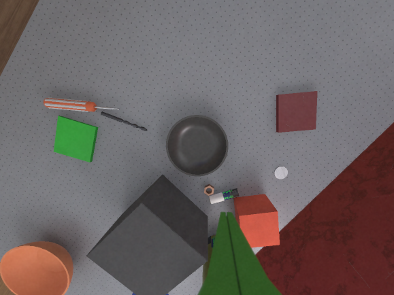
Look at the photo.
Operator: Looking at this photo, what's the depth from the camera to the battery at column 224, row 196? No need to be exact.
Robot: 0.29 m
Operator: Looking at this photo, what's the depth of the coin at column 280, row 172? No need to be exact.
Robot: 0.28 m
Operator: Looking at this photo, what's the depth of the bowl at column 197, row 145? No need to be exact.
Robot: 0.28 m
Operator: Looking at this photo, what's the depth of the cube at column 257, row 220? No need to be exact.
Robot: 0.24 m
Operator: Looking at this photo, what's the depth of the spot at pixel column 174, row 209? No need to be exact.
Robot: 0.24 m
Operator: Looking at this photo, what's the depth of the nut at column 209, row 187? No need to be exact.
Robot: 0.29 m
